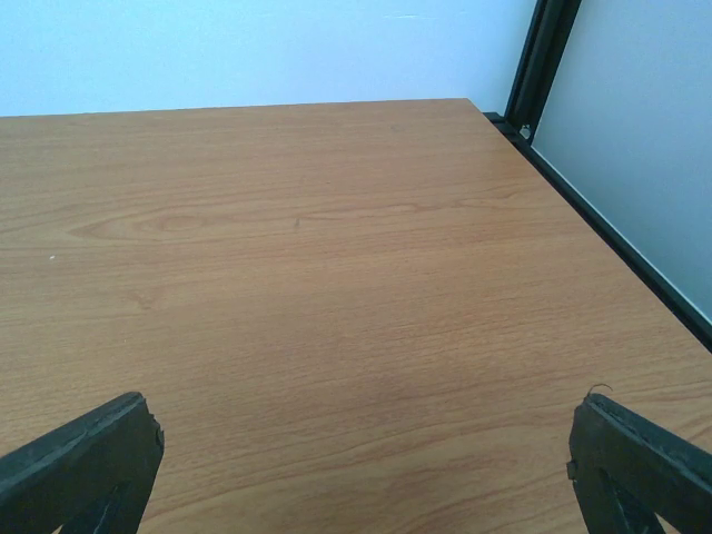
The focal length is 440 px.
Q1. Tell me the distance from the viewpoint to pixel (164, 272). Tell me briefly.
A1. The camera sees pixel (164, 272) at a depth of 259 mm.

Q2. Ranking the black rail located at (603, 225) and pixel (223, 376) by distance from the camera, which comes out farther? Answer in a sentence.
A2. Comparing pixel (223, 376) and the black rail located at (603, 225), the more distant object is the black rail located at (603, 225).

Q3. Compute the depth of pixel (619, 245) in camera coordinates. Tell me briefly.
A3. The camera's distance to pixel (619, 245) comes out to 378 mm.

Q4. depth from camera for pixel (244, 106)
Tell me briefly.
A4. The camera is separated from pixel (244, 106) by 442 mm.

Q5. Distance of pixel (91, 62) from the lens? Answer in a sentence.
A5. Relative to the camera, pixel (91, 62) sits at a depth of 389 mm.

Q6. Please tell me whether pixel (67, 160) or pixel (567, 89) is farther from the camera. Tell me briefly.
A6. For pixel (67, 160) versus pixel (567, 89), the deeper object is pixel (567, 89).

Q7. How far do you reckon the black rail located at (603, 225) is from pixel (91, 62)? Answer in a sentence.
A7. Going straight from the black rail located at (603, 225) to pixel (91, 62) covers 489 mm.

